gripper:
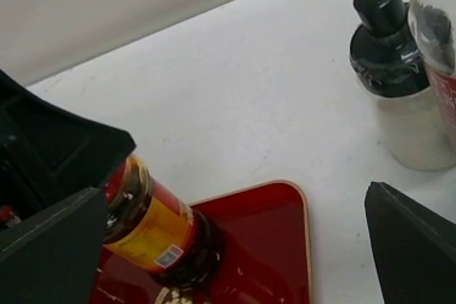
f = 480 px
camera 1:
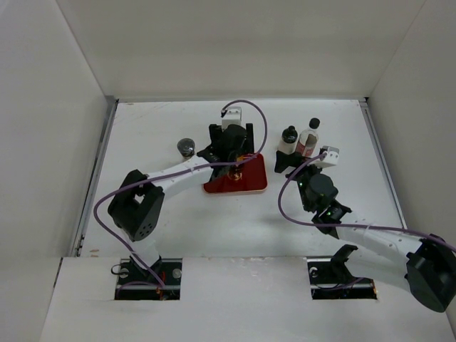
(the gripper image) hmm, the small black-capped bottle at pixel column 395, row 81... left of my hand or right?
right
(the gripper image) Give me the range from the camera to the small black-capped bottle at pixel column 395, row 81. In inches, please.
11
